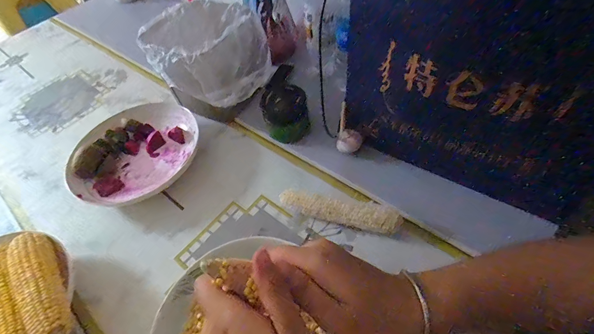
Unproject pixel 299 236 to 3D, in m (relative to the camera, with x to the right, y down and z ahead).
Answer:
(0.004, 0.091, 0.393)

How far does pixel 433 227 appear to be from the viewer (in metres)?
0.378

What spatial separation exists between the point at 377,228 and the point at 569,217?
218mm

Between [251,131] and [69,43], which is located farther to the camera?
[69,43]

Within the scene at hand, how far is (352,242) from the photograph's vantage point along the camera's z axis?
1.254ft

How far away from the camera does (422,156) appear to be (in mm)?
401

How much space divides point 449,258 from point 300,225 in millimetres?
182

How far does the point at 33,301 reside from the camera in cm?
30.2

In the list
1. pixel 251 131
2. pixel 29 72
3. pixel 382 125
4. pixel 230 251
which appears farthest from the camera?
pixel 29 72

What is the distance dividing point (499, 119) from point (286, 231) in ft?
0.897

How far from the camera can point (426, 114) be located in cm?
34.2

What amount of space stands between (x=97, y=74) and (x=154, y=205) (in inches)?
17.38

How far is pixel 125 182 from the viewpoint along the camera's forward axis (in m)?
0.469

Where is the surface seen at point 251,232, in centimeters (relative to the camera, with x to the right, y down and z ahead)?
(-6.2, 8.9, 40.6)

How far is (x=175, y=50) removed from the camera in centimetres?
43.0

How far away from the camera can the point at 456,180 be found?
0.400 m

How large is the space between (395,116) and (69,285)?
0.436 metres

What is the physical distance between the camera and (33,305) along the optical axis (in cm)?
29.9

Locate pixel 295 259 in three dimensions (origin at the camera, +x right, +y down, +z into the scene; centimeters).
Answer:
(-0.1, 7.3, 23.6)

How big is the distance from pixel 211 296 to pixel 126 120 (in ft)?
1.336

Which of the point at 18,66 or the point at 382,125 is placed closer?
the point at 382,125

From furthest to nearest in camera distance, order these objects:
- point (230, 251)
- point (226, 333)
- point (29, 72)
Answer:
point (29, 72) → point (230, 251) → point (226, 333)

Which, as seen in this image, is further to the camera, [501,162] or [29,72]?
[29,72]
